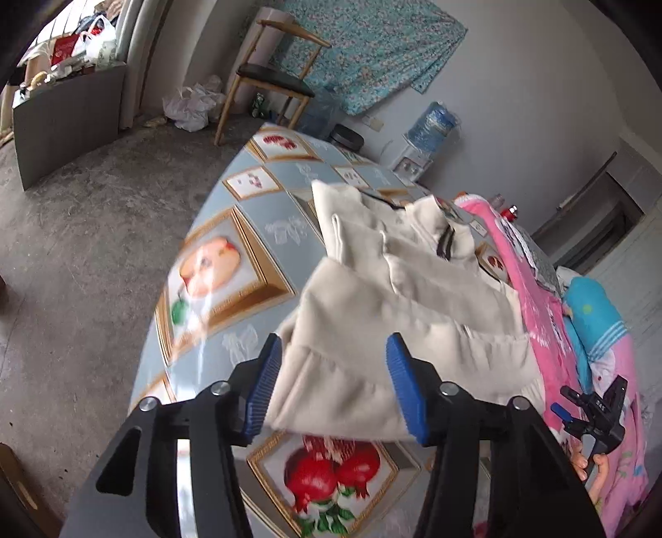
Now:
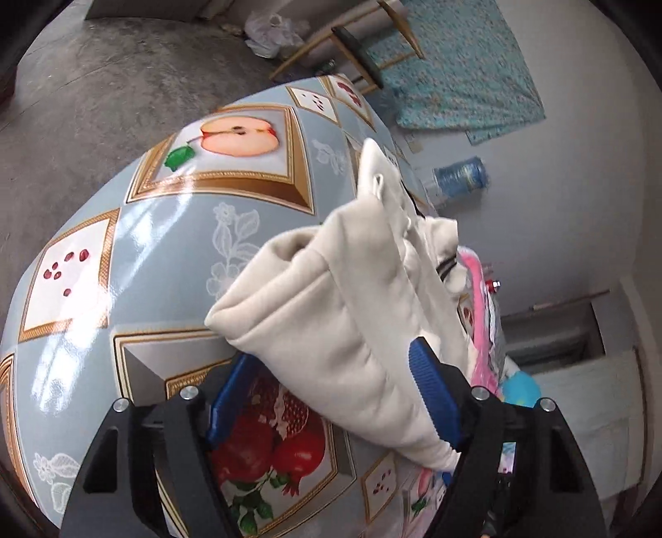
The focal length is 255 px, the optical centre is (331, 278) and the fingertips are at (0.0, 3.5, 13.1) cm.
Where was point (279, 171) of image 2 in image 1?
[251, 280]
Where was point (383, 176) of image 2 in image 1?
[339, 213]
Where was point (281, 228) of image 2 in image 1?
[274, 327]
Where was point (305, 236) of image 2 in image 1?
[290, 326]
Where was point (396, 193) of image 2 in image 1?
[361, 216]
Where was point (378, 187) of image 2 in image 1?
[338, 230]
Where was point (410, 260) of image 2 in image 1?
[396, 274]
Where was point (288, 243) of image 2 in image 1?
[281, 339]
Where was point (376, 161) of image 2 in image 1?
[329, 201]
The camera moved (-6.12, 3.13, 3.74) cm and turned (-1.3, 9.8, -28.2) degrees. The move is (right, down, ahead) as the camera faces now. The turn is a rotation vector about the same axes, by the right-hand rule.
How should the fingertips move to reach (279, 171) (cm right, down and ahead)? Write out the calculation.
Same point in image 1: (251, 280)
Lens distortion: small
Without the rotation = (251, 280) rotated by (1.3, -9.8, 28.2) degrees = (212, 223)
Parallax in x = 212 - 279 = -67 px
Pixels from centre = 212 - 331 = -119 px
Depth = (focal length · move right - pixels from centre · move ahead) / parallax = (255 · (-6.12) - (-119) · 3.74) / (-67) = (-1560.6 - (-445.06)) / (-67) = -1115.54 / (-67) = 16.6 cm
Right of the camera ≈ -3.7 cm
Down from the camera ≈ -7.6 cm
Offset = (right, down, depth) - fingertips = (-3.7, -7.6, 16.6) - (0.0, 3.5, 13.1) = (-3.7, -11.1, 3.5) cm
Is that point where the fingertips would close? no
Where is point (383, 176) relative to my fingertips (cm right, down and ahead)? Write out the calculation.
Same point in image 1: (339, 213)
Lens distortion: small
Without the rotation = (339, 213) rotated by (1.3, -9.8, 28.2) degrees = (328, 208)
Parallax in x = 328 - 383 = -55 px
Pixels from centre = 328 - 331 = -3 px
Depth = (focal length · move right - pixels from centre · move ahead) / parallax = (255 · (-6.12) - (-3) · 3.74) / (-55) = (-1560.6 - (-11.22)) / (-55) = -1549.38 / (-55) = 28.2 cm
Right of the camera ≈ 6.3 cm
Down from the camera ≈ -12.2 cm
Offset = (right, down, depth) - fingertips = (6.3, -12.2, 28.2) - (0.0, 3.5, 13.1) = (6.3, -15.7, 15.1) cm
Is that point where the fingertips would close? no
